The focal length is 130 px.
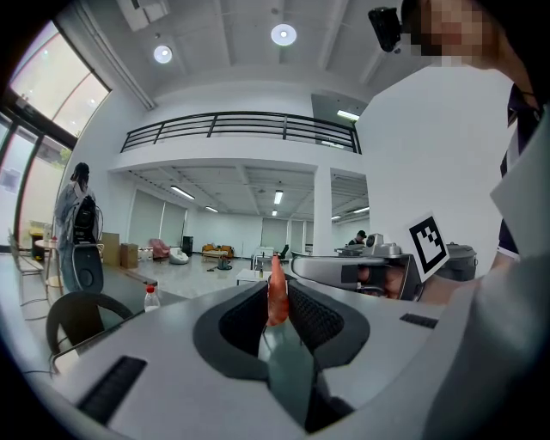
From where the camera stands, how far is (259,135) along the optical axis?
2.272m

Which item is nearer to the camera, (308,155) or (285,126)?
(308,155)

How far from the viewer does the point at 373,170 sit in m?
1.867

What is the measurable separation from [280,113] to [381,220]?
2.742m

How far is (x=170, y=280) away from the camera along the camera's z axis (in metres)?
2.628

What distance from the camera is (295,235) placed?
291.62 inches

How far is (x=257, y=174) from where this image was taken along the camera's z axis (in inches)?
118.85

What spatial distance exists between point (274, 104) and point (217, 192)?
10.586 ft

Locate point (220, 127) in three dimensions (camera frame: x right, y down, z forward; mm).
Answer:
(-1132, -1913, 2245)

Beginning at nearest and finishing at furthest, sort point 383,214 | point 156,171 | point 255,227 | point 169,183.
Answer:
point 383,214 → point 156,171 → point 169,183 → point 255,227

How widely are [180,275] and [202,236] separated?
3.750 meters

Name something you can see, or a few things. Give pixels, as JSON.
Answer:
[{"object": "shrimp", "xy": [275, 288]}]

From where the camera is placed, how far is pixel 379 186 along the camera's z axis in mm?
1746

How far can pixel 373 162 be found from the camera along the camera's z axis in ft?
6.071

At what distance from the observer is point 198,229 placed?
6571 mm

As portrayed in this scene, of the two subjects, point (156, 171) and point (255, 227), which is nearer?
point (156, 171)

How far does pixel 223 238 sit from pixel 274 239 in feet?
9.049

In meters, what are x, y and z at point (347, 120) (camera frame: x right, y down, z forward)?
(2.831, -3.915, 4.006)
